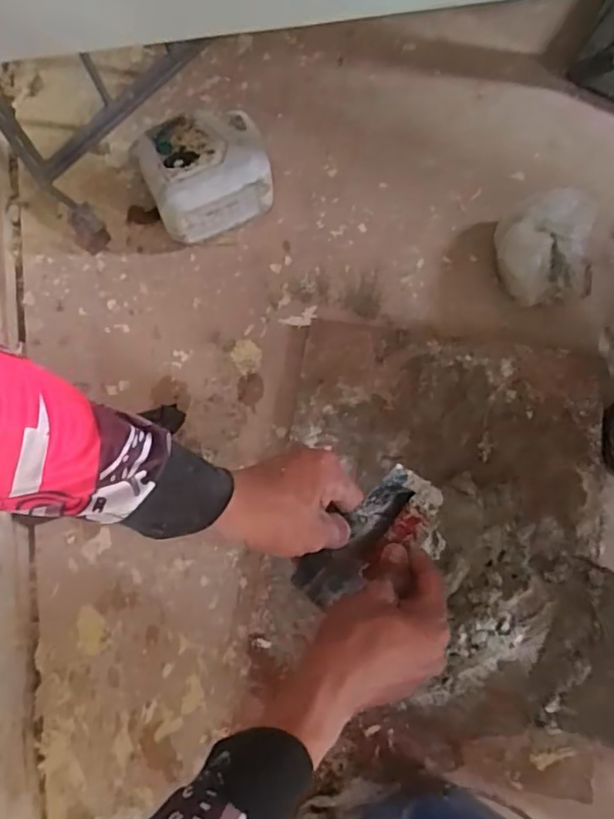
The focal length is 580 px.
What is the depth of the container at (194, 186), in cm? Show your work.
Opposite edges: (183, 114), (232, 229)
Physical size ≈ 16.7 cm
Size in the image = √((232 − 183)² + (229 − 114)²) = 125 px
Distance from the camera = focal length × physical size ÷ size in the image = 580 × 16.7 ÷ 125 = 77.5 cm
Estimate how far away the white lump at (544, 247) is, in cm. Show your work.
Opposite edges: (544, 193), (544, 302)
Physical size ≈ 14.0 cm
Size in the image = 302 − 193 = 109 px
Distance from the camera = focal length × physical size ÷ size in the image = 580 × 14.0 ÷ 109 = 74.5 cm
